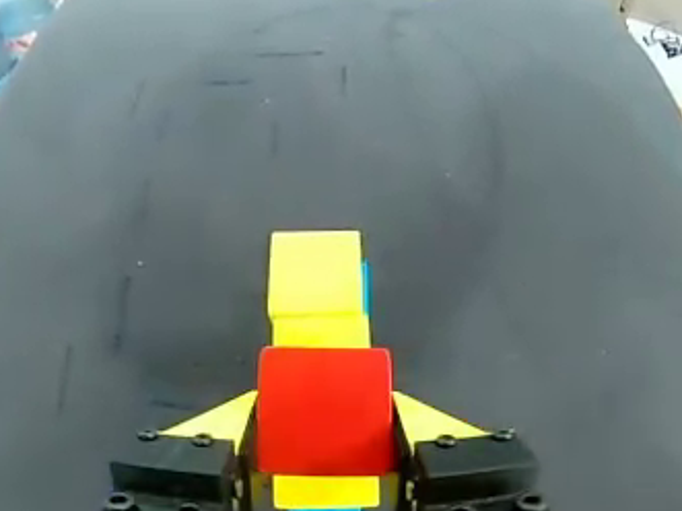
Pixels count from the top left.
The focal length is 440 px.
> Is the yellow cube seen at (316, 277) more than 1.5 cm wide?
Yes
> In this photo, which way must the red cube seen at (324, 411) travel vertically to reach the yellow cube seen at (316, 277): up or down?
Up
